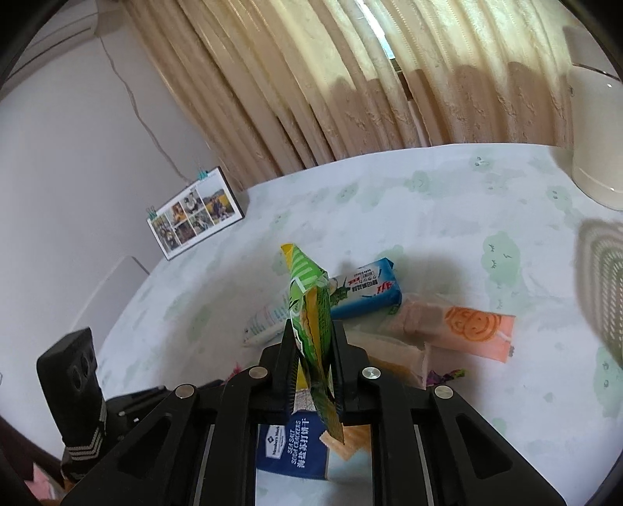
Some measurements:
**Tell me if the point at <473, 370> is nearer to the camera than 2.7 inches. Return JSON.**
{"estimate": false}

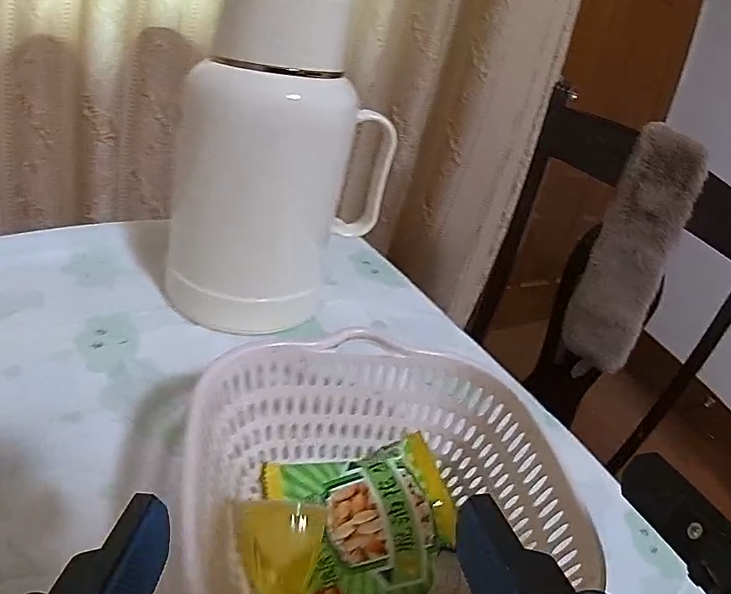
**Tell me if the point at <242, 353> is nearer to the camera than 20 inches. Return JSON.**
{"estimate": true}

